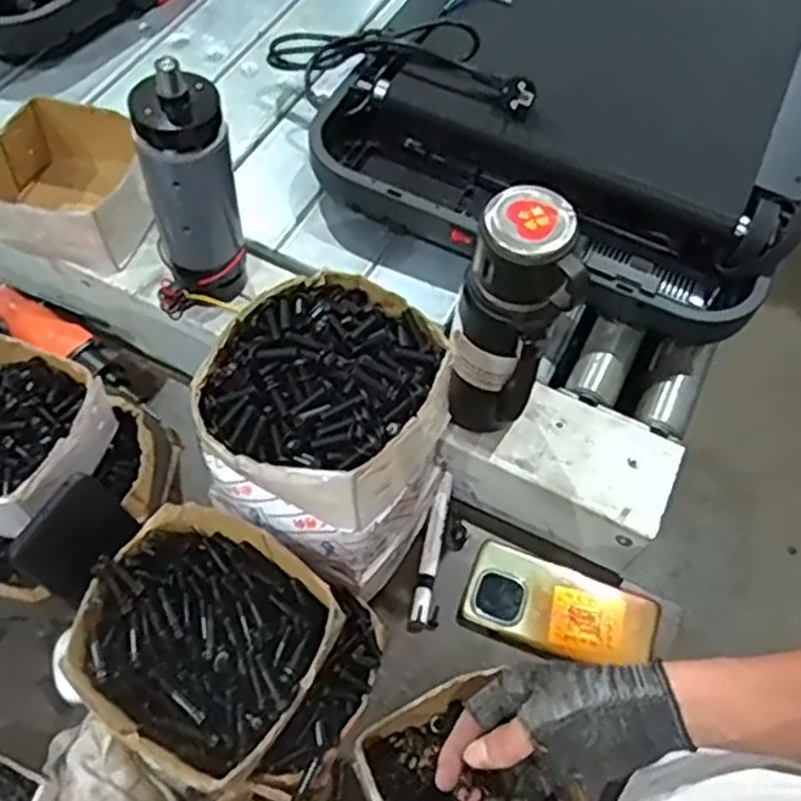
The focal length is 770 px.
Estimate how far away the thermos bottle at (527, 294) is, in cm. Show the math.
Edges: (547, 188), (483, 433)
Physical size across the view ≈ 19.4 cm
Apparent size = √((547 − 483)² + (433 − 188)²) = 253 px
Depth = focal length × physical size ÷ apparent size = 770 × 19.4 ÷ 253 = 59.0 cm
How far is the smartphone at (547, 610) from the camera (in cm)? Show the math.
Edges: (469, 578), (652, 648)
Physical size across the view ≈ 17.2 cm
Apparent size = √((652 − 469)² + (648 − 578)²) = 196 px
Depth = focal length × physical size ÷ apparent size = 770 × 17.2 ÷ 196 = 67.6 cm
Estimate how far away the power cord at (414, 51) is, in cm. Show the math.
Edges: (267, 63), (529, 80)
Physical size across the view ≈ 28.9 cm
Apparent size = √((529 − 267)² + (80 − 63)²) = 263 px
Depth = focal length × physical size ÷ apparent size = 770 × 28.9 ÷ 263 = 84.6 cm
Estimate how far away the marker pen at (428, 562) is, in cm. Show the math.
Edges: (449, 472), (421, 631)
Physical size across the view ≈ 14.6 cm
Apparent size = √((449 − 421)² + (631 − 472)²) = 161 px
Depth = focal length × physical size ÷ apparent size = 770 × 14.6 ÷ 161 = 69.8 cm
